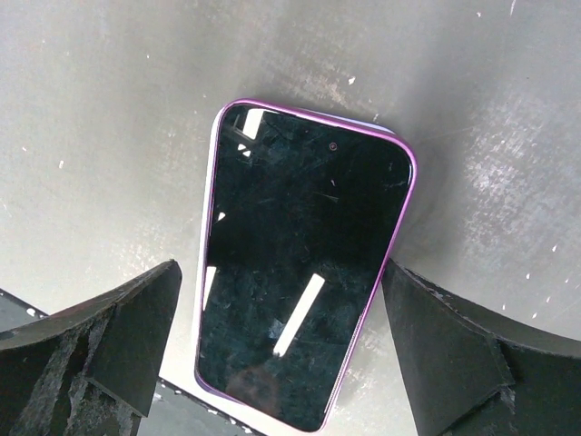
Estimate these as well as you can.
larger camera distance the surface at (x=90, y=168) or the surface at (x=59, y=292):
The surface at (x=59, y=292)
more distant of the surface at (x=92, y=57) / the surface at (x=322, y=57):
The surface at (x=92, y=57)
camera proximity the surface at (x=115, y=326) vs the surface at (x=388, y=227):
The surface at (x=115, y=326)
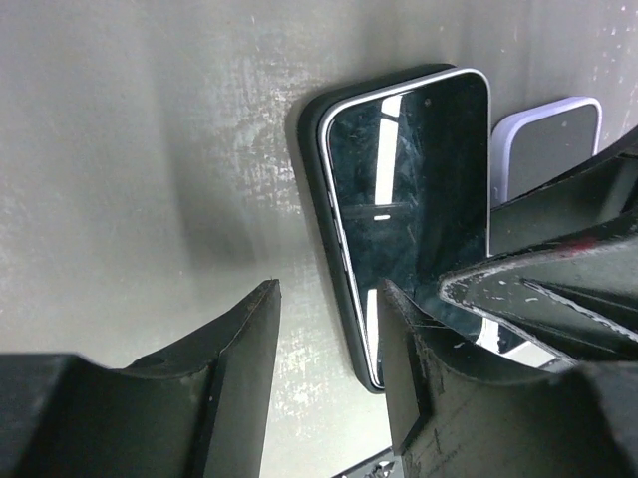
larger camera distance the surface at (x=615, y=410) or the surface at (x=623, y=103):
The surface at (x=623, y=103)
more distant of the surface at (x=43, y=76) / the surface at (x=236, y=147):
The surface at (x=236, y=147)
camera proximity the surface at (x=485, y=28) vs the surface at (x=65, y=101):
The surface at (x=65, y=101)
